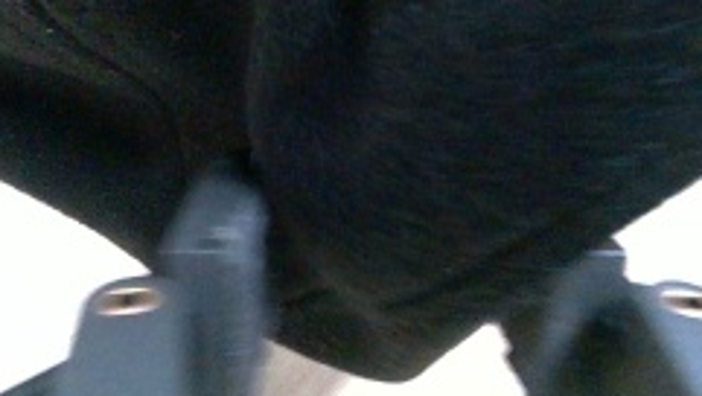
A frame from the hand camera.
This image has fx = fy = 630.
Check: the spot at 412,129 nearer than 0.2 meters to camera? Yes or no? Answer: yes
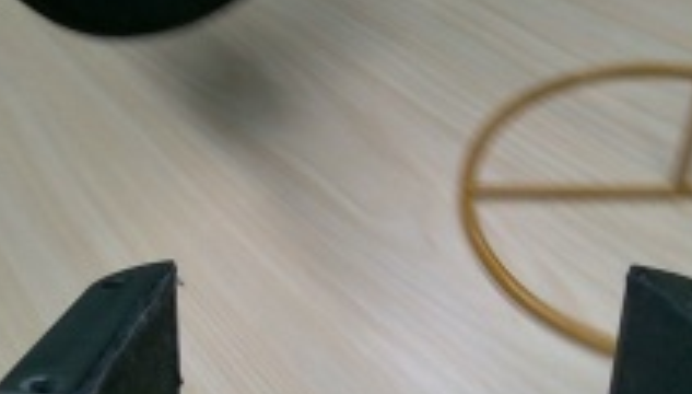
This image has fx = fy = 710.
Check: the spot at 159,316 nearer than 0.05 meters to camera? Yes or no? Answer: no
